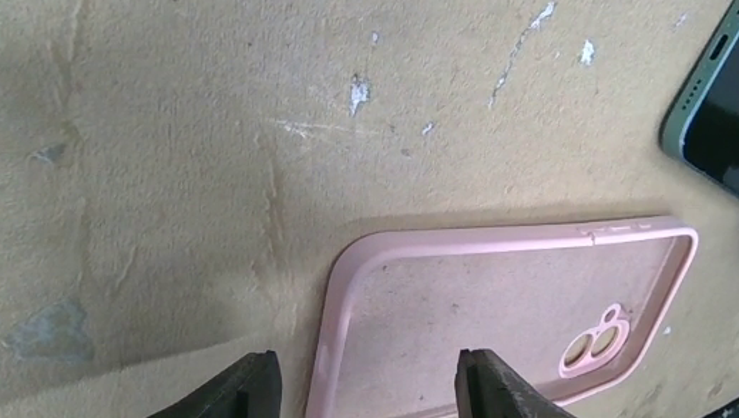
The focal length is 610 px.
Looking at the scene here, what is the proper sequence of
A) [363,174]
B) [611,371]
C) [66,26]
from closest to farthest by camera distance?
[66,26] → [363,174] → [611,371]

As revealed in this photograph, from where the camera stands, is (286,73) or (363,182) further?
(363,182)

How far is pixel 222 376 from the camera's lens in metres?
0.121

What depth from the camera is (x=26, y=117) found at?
0.113 m

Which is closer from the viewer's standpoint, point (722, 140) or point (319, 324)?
point (319, 324)

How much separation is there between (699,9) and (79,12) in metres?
0.169

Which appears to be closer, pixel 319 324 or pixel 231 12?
pixel 231 12

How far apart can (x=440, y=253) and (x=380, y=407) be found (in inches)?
2.42

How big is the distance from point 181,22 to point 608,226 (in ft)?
0.500

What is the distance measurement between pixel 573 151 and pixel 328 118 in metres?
0.084

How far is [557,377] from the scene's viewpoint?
0.244m

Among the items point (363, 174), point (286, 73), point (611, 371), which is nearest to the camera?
point (286, 73)

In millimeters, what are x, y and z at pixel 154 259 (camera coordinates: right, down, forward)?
(-47, 11, 136)

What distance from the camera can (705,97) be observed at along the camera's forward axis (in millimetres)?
196

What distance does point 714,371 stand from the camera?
0.329 m

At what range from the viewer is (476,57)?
0.153m

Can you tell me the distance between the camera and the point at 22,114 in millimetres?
112

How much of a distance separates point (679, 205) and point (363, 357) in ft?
0.452

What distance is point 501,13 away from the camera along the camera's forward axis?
15.1 cm

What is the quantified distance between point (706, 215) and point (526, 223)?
0.339 feet

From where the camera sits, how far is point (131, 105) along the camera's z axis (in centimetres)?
12.0

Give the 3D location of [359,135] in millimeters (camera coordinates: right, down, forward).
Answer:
(-2, -17, 147)

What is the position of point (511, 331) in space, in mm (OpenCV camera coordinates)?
(51, 44, 214)
